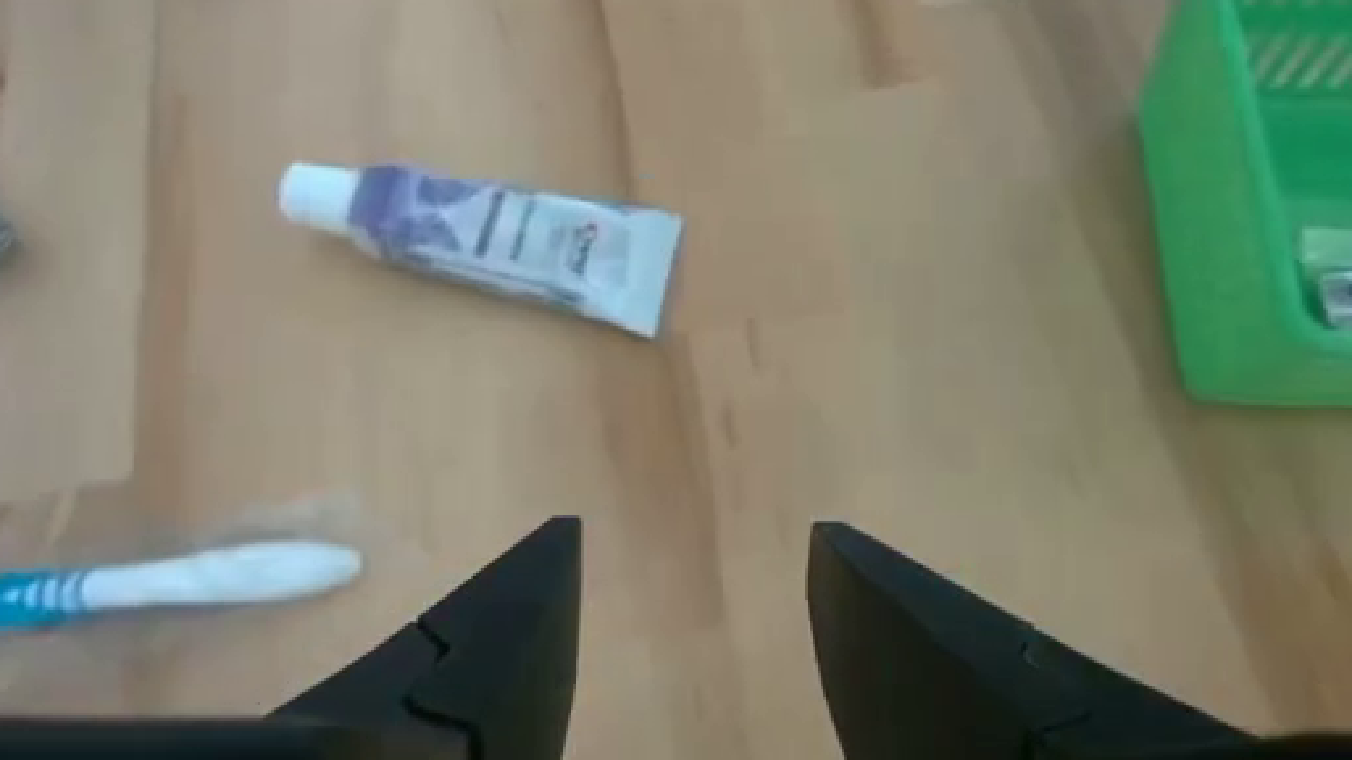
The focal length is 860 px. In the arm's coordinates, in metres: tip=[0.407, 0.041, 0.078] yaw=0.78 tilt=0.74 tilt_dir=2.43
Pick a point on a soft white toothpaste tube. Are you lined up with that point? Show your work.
Soft white toothpaste tube: pixel (487, 240)
Where the gripper would land if lowered vertically: (708, 633)
Error right in the picture: about -0.053 m
Error up in the picture: about 0.093 m
Picture right, in the arm's axes = (cos(yaw), sin(yaw)) = (cos(0.78), sin(0.78)) = (0.711, 0.703)
Picture up, in the arm's axes = (-sin(yaw), cos(yaw)) = (-0.703, 0.711)
Move = error right * picture right + error up * picture up = -0.053 * (0.711, 0.703) + 0.093 * (-0.703, 0.711) = (-0.103, 0.029) m
Goal = tip + move = (0.407, 0.041) + (-0.103, 0.029) = (0.304, 0.070) m
Length of the move = sqrt((-0.103)^2 + 0.029^2) = 0.107 m
Lined up (within 0.02 m)? 0.107 >= 0.02, so no
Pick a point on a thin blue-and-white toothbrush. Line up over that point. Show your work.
Thin blue-and-white toothbrush: pixel (117, 587)
Where the gripper would land if lowered vertically: (708, 633)
Error right in the picture: about -0.133 m
Error up in the picture: about 0.008 m
Picture right, in the arm's axes = (cos(yaw), sin(yaw)) = (cos(0.78), sin(0.78)) = (0.711, 0.703)
Picture up, in the arm's axes = (-sin(yaw), cos(yaw)) = (-0.703, 0.711)
Move = error right * picture right + error up * picture up = -0.133 * (0.711, 0.703) + 0.008 * (-0.703, 0.711) = (-0.100, -0.088) m
Goal = tip + move = (0.407, 0.041) + (-0.100, -0.088) = (0.307, -0.047) m
Length of the move = sqrt((-0.100)^2 + (-0.088)^2) = 0.133 m
Lined up before moving (within 0.02 m)? 0.133 >= 0.02, so no
